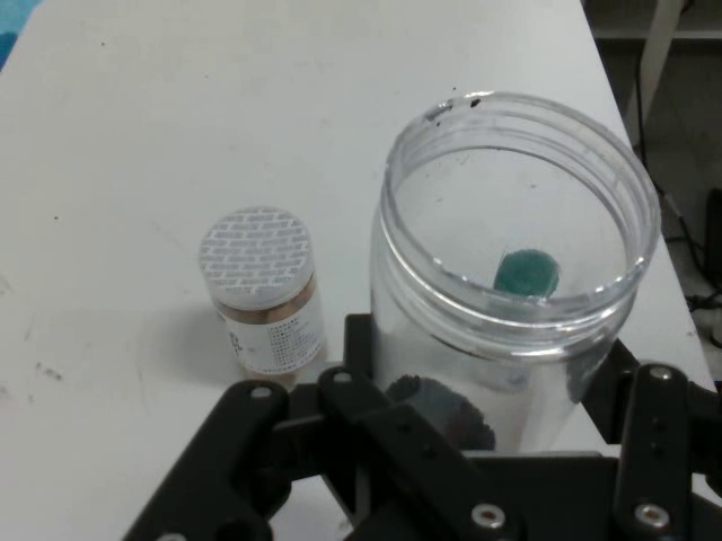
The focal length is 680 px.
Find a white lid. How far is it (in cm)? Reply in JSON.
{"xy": [256, 258], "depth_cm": 38.1}
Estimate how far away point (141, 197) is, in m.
0.57
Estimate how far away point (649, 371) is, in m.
0.14
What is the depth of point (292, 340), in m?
0.41
